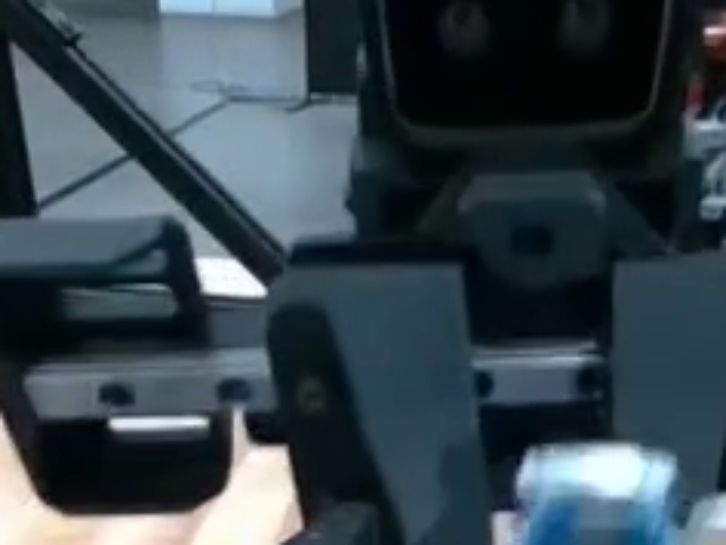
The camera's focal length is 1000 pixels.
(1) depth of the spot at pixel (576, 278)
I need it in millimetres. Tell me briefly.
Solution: Roughly 166 millimetres from the viewpoint.
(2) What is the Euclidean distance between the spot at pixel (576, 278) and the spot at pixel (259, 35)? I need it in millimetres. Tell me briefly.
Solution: Looks like 5583 millimetres.
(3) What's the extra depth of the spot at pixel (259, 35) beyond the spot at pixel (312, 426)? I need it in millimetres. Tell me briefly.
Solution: About 5420 millimetres.
